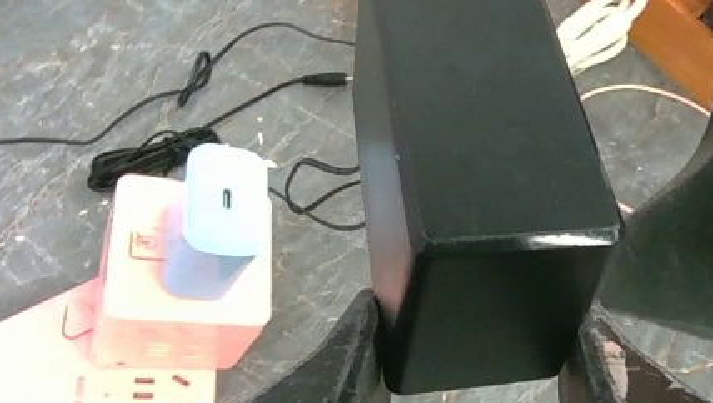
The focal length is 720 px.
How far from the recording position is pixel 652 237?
198mm

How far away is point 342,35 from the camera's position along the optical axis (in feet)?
1.54

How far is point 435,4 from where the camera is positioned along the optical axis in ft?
0.39

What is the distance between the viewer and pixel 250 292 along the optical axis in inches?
11.41

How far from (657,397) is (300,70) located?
0.39 metres

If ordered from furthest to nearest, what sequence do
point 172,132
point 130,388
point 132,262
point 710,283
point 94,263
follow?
point 172,132 → point 94,263 → point 130,388 → point 132,262 → point 710,283

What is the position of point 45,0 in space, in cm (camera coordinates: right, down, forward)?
(-17.4, -11.5, 45.2)

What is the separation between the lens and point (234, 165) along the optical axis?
0.26 meters

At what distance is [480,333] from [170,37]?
385 millimetres

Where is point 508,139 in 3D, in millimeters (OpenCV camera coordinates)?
(22, -9, 100)

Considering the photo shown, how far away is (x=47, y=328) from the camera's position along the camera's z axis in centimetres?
31.8

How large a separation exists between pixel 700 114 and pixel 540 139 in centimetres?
44.6

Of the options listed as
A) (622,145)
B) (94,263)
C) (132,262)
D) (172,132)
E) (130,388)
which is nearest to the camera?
(132,262)

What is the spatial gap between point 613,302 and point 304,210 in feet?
0.78

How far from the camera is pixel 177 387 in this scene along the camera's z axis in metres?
0.32

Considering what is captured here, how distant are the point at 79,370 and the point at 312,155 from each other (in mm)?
170

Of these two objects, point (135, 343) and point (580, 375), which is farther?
point (135, 343)

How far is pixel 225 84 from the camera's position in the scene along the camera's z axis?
441mm

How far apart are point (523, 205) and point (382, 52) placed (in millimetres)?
35

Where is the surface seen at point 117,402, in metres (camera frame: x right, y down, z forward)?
(-0.095, 0.082, 0.313)

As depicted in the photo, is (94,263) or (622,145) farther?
(622,145)

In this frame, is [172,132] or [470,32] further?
[172,132]

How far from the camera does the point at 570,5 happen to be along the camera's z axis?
1.699 feet
